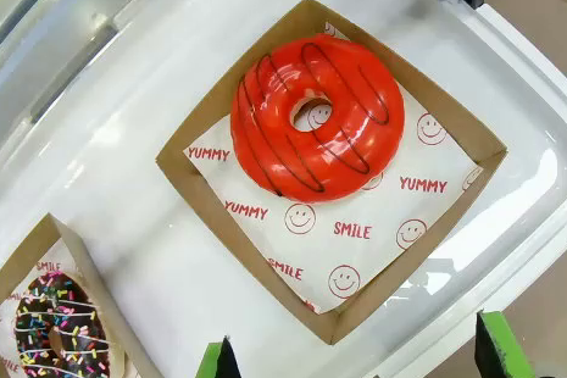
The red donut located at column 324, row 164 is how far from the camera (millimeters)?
From where the picture was taken, the red donut located at column 324, row 164 is about 216 mm away.
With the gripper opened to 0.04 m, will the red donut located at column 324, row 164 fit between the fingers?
Nope.
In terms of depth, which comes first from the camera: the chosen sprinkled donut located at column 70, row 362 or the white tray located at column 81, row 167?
Of the chosen sprinkled donut located at column 70, row 362 and the white tray located at column 81, row 167, the camera is closer to the chosen sprinkled donut.
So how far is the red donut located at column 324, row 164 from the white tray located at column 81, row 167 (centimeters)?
In the real scene, the red donut located at column 324, row 164 and the white tray located at column 81, row 167 are separated by 18.1 cm, point to point.
